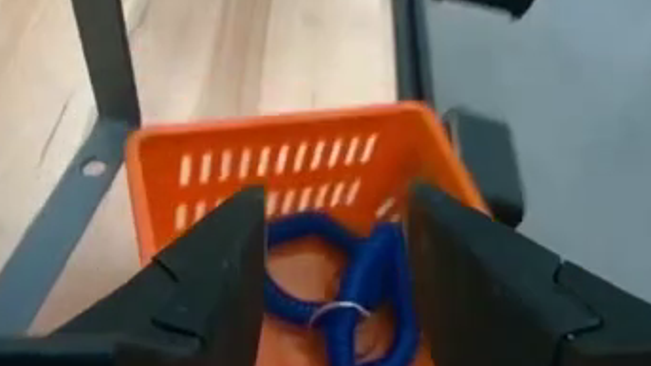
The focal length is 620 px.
Question: Work out how far left or right the orange slotted plastic bin at pixel (289, 162) is from the claw. (in inches) Leave out the unit. Count right as positive.
Answer: -0.3

Question: would 2 in of forward travel leave the gripper short of the orange slotted plastic bin at pixel (289, 162)
Answer: Yes.

